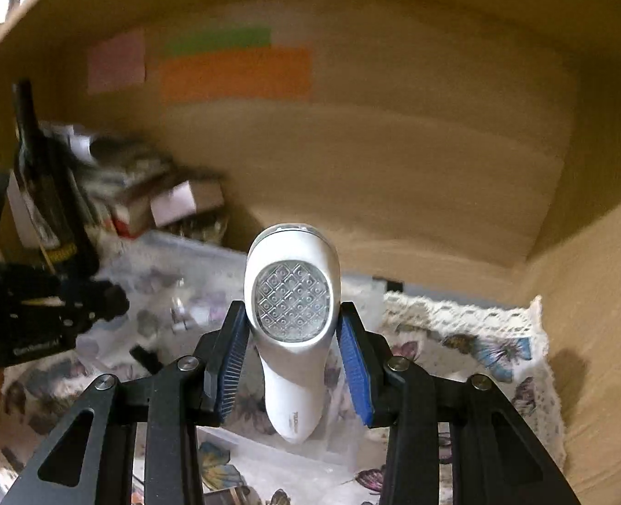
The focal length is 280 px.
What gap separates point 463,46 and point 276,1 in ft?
0.66

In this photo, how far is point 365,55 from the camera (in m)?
0.23

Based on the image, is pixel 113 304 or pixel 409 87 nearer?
pixel 113 304

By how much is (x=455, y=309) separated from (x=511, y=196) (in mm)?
152

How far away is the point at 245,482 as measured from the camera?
0.16 m

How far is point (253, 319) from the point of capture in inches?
4.14

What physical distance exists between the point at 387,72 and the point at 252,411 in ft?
1.12

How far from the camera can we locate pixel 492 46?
0.19 m

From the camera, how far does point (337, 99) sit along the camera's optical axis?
271 mm

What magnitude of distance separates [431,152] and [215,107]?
260mm

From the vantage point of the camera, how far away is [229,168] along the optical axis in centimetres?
34.9

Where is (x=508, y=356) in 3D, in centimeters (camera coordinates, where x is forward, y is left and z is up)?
(24.6, -22.5, -11.8)

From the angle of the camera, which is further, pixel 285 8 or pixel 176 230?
pixel 176 230

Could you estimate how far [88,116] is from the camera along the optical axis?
338 mm

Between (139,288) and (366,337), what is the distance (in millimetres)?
309

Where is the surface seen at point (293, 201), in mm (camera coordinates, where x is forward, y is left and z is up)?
(356, 21, 64)

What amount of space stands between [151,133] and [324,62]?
0.27 meters

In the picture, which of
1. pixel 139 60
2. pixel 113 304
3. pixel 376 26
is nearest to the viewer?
pixel 113 304

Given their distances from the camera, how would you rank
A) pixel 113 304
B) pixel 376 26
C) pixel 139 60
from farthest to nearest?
pixel 139 60, pixel 376 26, pixel 113 304

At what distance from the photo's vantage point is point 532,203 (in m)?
0.27

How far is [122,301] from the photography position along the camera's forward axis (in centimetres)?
18.7

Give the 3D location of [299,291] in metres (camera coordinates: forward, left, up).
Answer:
(0.108, 0.004, -0.015)

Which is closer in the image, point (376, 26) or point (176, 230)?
point (376, 26)
